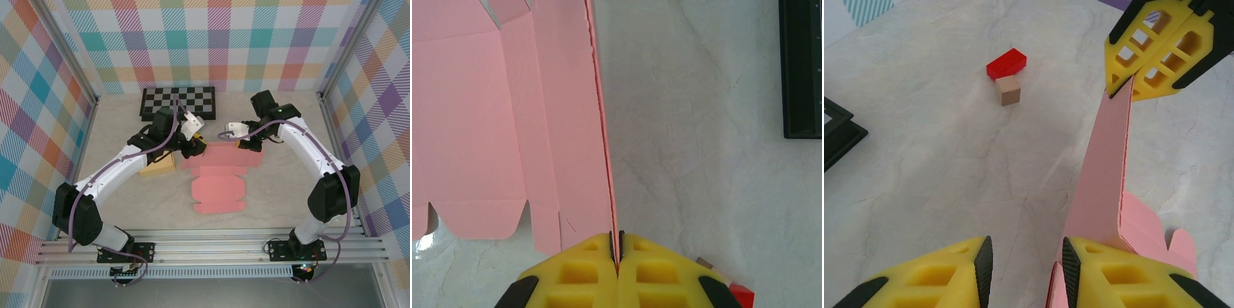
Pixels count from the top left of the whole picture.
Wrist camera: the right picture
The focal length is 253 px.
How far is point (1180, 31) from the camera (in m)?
0.120
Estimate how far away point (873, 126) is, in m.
0.357
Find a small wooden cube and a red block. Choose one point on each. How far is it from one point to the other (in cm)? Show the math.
Small wooden cube: pixel (1008, 90), depth ≈ 37.0 cm
Red block: pixel (1006, 63), depth ≈ 40.4 cm
Offset across the image ≈ 5.3 cm
Depth offset = 40.4 - 37.0 = 3.4 cm
Total distance = sqrt(offset across the image^2 + depth offset^2) = sqrt(5.3^2 + 3.4^2) = 6.3 cm
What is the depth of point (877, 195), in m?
0.310
